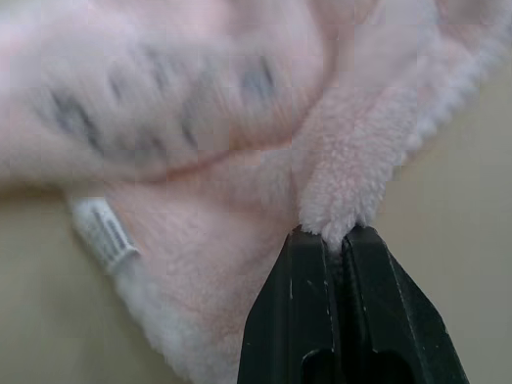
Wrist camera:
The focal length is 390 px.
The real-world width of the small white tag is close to 1.2 cm.
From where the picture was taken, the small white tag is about 10.9 cm away.
